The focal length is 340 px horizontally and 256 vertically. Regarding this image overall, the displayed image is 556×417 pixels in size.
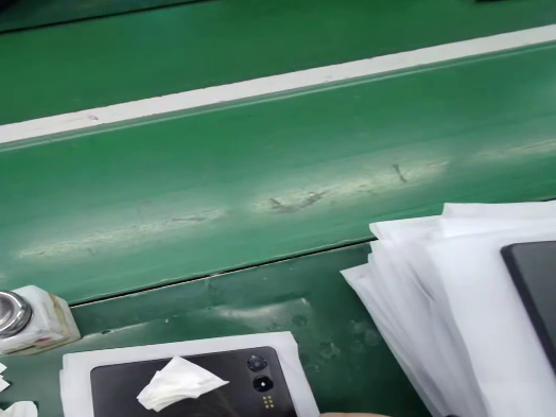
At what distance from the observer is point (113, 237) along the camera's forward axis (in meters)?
0.327

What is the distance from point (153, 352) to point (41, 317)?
10.5 centimetres

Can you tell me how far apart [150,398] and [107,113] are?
0.445 meters

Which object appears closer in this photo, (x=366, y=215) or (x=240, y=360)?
(x=240, y=360)

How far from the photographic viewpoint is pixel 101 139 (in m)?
0.411

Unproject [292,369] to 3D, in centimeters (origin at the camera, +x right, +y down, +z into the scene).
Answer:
(1.5, 17.5, 27.3)

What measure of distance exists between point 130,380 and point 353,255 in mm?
260

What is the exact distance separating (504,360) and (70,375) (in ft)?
0.973

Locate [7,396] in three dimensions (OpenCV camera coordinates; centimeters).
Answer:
(-21.6, 20.5, 19.6)

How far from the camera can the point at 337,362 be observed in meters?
0.300

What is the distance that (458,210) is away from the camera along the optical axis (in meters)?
0.302

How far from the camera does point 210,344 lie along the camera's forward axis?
0.865ft

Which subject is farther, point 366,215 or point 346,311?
point 366,215

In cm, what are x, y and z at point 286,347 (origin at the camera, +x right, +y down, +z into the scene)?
(1.0, 15.7, 28.5)

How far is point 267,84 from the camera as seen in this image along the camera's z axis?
0.526m

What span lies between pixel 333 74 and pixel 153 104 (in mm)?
256

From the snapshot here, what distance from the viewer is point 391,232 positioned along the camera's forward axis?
327 mm

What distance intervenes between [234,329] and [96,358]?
12.7 cm

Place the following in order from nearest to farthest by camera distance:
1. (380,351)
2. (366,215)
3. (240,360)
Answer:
(240,360)
(380,351)
(366,215)

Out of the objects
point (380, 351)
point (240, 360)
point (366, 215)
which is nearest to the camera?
point (240, 360)

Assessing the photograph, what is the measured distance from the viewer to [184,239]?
0.339 m

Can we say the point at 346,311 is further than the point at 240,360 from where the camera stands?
Yes

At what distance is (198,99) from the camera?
1.595 ft
